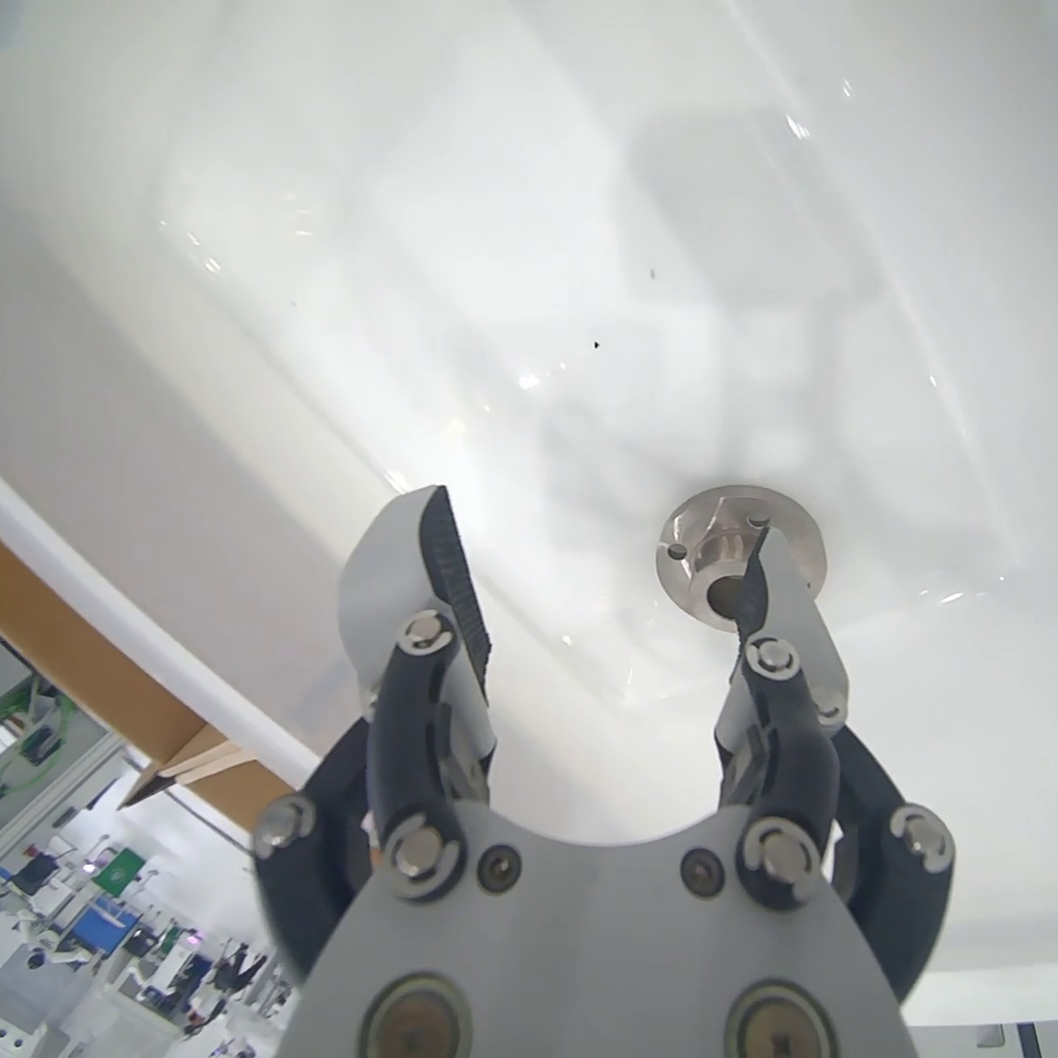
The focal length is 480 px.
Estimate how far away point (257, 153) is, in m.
0.14
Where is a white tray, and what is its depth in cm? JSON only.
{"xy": [675, 251], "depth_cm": 12.4}
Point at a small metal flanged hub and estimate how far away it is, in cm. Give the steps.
Location: (696, 557)
Edge pixels: (662, 587), (812, 518)
Apparent span = √((812 - 662)² + (587 - 518)²) = 165 px
Actual span ≈ 5.3 cm
Depth = focal length · actual span / apparent span = 480 · 5.3 / 165 = 15.4 cm
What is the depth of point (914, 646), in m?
0.17
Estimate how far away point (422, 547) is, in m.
0.10
